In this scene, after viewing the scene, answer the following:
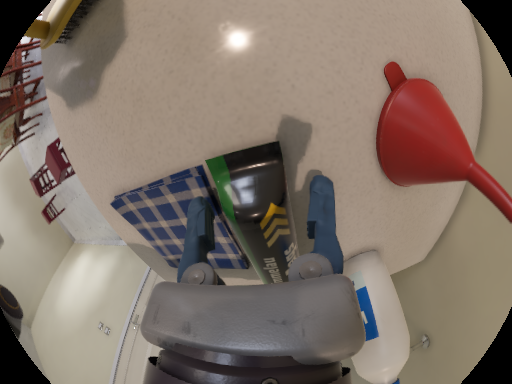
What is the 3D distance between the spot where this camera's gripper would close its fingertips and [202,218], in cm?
4.3

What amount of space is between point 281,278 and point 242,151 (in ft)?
0.40

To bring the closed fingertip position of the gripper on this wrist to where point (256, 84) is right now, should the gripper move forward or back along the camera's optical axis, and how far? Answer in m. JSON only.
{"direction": "back", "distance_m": 0.021}

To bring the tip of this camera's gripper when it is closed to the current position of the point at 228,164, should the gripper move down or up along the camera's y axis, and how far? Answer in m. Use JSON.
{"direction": "up", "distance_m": 0.023}

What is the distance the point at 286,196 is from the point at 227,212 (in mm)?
41

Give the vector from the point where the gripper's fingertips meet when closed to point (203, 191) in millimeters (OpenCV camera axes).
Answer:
(-50, -5, 26)

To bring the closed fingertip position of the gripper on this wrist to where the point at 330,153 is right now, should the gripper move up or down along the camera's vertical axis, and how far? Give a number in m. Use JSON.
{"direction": "up", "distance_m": 0.036}

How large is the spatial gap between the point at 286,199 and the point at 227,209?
1.56 inches

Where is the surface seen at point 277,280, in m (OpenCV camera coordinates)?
(0.021, 0.087, 0.150)

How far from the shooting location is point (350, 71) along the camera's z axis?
3.50 inches

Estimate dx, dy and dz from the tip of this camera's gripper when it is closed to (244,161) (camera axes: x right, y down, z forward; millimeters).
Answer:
(-10, -25, -11)

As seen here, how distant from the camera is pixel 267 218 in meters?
0.10

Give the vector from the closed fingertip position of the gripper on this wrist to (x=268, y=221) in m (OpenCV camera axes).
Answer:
(0.006, 0.014, -0.018)

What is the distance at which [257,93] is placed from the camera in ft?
0.35

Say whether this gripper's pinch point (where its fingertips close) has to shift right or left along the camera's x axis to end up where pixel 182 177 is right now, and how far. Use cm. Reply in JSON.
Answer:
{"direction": "left", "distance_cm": 6.9}

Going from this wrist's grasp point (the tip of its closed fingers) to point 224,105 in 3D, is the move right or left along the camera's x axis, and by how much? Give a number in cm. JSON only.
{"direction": "left", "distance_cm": 2.5}

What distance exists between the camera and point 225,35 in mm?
80

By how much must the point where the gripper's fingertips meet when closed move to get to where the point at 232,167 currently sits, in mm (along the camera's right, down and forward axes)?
(-18, -21, -8)

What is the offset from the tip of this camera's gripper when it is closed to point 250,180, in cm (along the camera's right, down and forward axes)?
(-0.6, -1.2, -1.1)

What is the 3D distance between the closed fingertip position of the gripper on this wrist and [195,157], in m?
0.07
